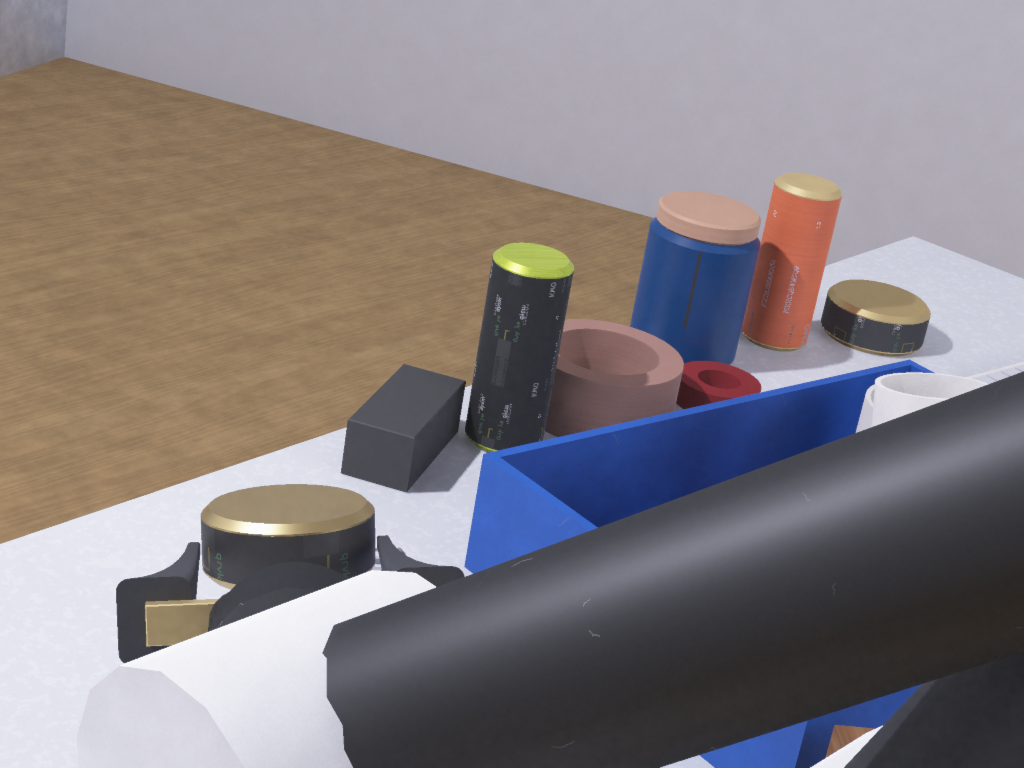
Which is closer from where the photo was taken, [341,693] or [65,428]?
[341,693]

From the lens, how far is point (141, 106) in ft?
15.420

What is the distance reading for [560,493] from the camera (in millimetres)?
1094

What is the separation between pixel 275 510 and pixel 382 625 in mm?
298

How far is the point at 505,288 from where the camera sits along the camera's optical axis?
1.169 metres

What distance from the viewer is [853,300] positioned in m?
1.488

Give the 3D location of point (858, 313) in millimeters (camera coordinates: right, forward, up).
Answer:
(278, 1473, 56)

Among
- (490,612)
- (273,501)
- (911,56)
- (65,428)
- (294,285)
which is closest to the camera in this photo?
(490,612)

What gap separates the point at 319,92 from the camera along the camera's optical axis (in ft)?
15.575

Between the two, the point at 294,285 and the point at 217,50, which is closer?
the point at 294,285

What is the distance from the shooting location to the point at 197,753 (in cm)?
57.5

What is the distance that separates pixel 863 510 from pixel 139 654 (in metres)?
0.367

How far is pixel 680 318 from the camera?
136.7 centimetres

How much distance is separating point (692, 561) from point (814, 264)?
2.967ft

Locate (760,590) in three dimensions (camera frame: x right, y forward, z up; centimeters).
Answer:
(7.3, 54.2, -6.1)

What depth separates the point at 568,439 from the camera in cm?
108.1

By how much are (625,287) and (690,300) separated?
2.714 meters

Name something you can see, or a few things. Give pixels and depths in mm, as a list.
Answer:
- box (402, 427): 1143 mm
